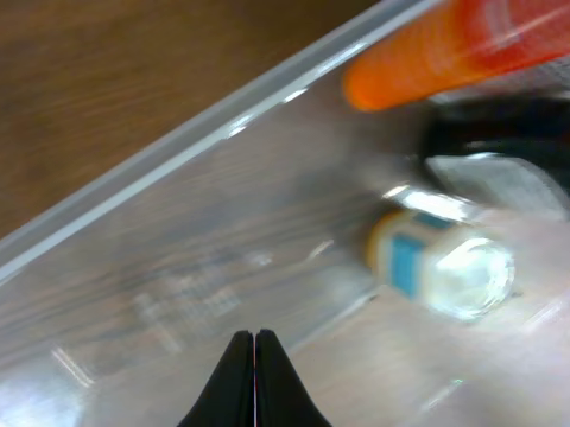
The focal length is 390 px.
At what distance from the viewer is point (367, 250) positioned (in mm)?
204

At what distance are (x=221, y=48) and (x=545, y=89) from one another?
12.6 cm

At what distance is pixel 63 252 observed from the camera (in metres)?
0.163

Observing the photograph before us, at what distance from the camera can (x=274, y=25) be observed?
17.3 cm

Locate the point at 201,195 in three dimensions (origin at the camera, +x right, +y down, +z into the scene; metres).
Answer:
(-0.039, -0.008, 0.176)

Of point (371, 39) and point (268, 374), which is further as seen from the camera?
point (371, 39)

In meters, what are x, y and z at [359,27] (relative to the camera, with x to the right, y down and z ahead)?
(0.035, -0.087, 0.183)

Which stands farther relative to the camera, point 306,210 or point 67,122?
point 306,210

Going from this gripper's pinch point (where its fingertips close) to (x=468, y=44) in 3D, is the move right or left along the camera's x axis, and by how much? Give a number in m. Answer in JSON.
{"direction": "right", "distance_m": 0.060}

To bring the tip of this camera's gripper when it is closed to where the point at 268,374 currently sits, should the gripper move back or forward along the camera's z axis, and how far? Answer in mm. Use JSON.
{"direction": "back", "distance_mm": 25}

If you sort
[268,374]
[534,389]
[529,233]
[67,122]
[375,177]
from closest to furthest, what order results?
[268,374] → [67,122] → [375,177] → [529,233] → [534,389]

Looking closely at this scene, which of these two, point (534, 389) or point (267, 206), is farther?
point (534, 389)

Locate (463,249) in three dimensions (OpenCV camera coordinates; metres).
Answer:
(0.071, 0.015, 0.159)

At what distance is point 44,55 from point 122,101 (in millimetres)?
35

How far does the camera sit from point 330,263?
0.658 ft

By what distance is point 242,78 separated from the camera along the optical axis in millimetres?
173

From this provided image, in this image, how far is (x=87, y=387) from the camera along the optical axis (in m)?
0.176

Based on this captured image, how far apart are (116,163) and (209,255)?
5.9 cm

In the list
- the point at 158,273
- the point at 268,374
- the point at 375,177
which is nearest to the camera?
the point at 268,374

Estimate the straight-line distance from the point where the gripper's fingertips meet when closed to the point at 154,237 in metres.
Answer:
0.097

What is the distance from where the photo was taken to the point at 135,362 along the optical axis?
18.1 centimetres

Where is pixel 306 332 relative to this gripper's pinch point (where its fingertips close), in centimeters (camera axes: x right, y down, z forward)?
(1.9, 2.9, 10.9)

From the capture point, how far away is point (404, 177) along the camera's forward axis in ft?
0.668

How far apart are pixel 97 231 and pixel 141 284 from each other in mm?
31

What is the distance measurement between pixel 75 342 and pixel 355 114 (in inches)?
6.73

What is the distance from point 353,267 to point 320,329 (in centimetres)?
3.7

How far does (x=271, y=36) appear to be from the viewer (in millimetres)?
173
